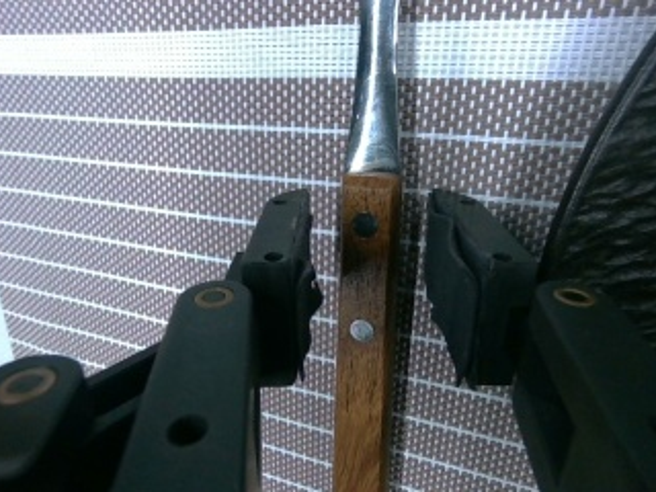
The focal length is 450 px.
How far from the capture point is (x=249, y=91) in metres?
0.113

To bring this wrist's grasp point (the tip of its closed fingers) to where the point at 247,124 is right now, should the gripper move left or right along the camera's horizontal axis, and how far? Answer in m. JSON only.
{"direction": "left", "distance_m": 0.029}

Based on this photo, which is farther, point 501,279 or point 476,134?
point 476,134

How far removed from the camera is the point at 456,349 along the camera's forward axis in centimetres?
8.5

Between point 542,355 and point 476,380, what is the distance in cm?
1.4

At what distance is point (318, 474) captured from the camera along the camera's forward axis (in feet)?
0.474

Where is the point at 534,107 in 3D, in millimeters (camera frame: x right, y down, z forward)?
(42, -28, 89)

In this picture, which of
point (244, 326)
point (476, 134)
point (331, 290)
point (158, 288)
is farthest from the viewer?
point (158, 288)

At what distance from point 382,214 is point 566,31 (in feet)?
0.162

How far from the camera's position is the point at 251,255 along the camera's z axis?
0.254ft

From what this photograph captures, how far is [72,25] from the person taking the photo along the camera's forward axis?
0.416 ft

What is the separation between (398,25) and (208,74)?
0.166 ft

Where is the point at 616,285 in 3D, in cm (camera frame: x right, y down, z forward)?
(5.1, 0.7, 7.7)

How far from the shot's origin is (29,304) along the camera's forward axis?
176mm

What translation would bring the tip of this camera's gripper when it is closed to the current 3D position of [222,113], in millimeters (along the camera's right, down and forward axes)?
(-35, -30, 10)

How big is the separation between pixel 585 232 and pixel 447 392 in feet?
0.197

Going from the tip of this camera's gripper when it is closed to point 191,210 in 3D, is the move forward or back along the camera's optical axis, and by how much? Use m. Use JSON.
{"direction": "forward", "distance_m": 0.024}

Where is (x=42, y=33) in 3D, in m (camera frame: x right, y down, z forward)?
(-0.084, -0.062, 0.132)

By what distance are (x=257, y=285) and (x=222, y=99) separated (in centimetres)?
6.2

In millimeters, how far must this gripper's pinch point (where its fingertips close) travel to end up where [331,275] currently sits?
15

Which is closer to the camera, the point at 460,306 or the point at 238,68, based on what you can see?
the point at 460,306

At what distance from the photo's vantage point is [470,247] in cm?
8.0

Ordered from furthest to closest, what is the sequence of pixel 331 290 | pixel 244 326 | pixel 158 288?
1. pixel 158 288
2. pixel 331 290
3. pixel 244 326

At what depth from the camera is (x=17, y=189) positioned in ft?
0.517

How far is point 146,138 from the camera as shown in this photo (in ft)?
0.424

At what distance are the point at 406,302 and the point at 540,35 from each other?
2.60 inches
